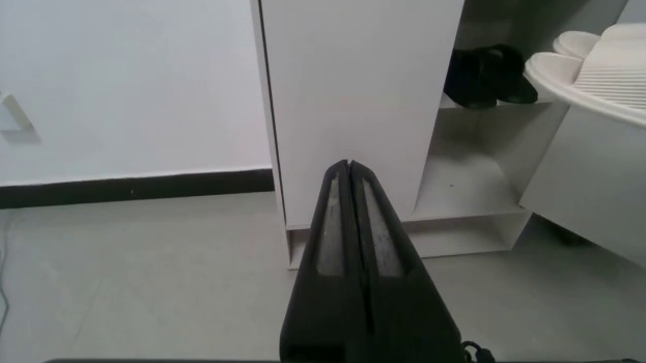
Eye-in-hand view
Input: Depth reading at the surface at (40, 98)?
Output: approx. 0.774 m
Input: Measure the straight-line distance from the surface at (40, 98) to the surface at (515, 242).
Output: approx. 1.199 m
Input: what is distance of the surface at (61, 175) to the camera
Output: approx. 0.908 m
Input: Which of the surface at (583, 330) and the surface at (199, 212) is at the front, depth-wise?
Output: the surface at (583, 330)
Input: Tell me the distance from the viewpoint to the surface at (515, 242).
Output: approx. 0.880 m
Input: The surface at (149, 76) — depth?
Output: approx. 0.765 m
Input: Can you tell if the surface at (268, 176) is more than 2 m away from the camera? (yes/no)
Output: no
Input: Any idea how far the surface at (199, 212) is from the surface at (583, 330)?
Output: approx. 0.952 m
